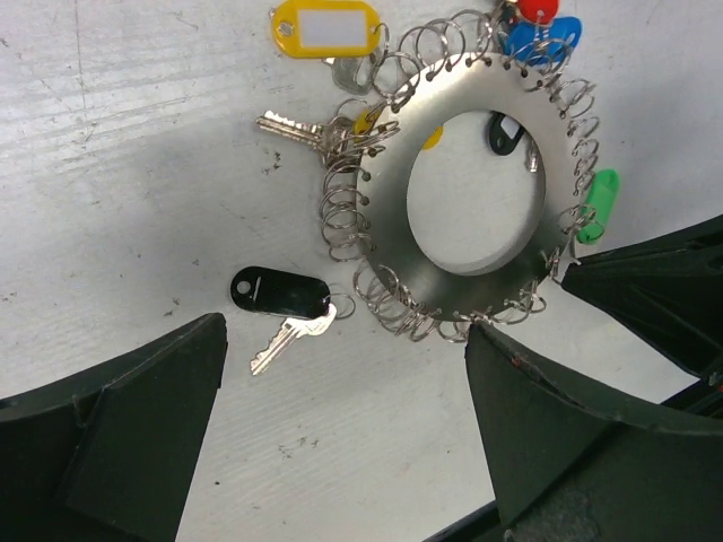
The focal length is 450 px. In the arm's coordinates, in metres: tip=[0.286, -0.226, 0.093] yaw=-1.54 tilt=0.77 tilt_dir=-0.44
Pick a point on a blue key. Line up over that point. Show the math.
Blue key: at (566, 28)
Spot straight below the gripper: (291, 282)
Error right in the picture ≈ 0.145 m
Error up in the picture ≈ 0.126 m
Picture right, in the arm's axes = (cos(yaw), sin(yaw)) = (cos(-1.54), sin(-1.54)) = (0.031, -1.000)
Picture up, in the arm's axes = (-sin(yaw), cos(yaw)) = (1.000, 0.031)
Move = error right × picture right + error up × picture up = 0.145 × (0.031, -1.000) + 0.126 × (1.000, 0.031) = (0.130, -0.141) m
Target = tip + move = (0.286, -0.226) + (0.130, -0.141) = (0.416, -0.367) m
Distance to move = √(0.130² + (-0.141)²) = 0.192 m
Lined up to begin with (within 0.02 m)? 0.192 ≥ 0.02, so no
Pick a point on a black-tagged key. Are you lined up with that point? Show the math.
Black-tagged key: at (264, 290)
Spot straight below the gripper: (291, 282)
Error right in the picture ≈ -0.013 m
Error up in the picture ≈ -0.003 m
Picture right, in the arm's axes = (cos(yaw), sin(yaw)) = (cos(-1.54), sin(-1.54)) = (0.031, -1.000)
Picture up, in the arm's axes = (-sin(yaw), cos(yaw)) = (1.000, 0.031)
Move = error right × picture right + error up × picture up = -0.013 × (0.031, -1.000) + (-0.003) × (1.000, 0.031) = (-0.003, 0.013) m
Target = tip + move = (0.286, -0.226) + (-0.003, 0.013) = (0.283, -0.213) m
Distance to move = √((-0.003)² + 0.013²) = 0.013 m
Lined up (within 0.02 m)? 0.013 < 0.02, so yes
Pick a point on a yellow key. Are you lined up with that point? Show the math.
Yellow key: at (312, 28)
Spot straight below the gripper: (291, 282)
Error right in the picture ≈ 0.011 m
Error up in the picture ≈ 0.113 m
Picture right, in the arm's axes = (cos(yaw), sin(yaw)) = (cos(-1.54), sin(-1.54)) = (0.031, -1.000)
Picture up, in the arm's axes = (-sin(yaw), cos(yaw)) = (1.000, 0.031)
Move = error right × picture right + error up × picture up = 0.011 × (0.031, -1.000) + 0.113 × (1.000, 0.031) = (0.113, -0.007) m
Target = tip + move = (0.286, -0.226) + (0.113, -0.007) = (0.399, -0.233) m
Distance to move = √(0.113² + (-0.007)²) = 0.113 m
Lined up (within 0.02 m)? 0.113 ≥ 0.02, so no
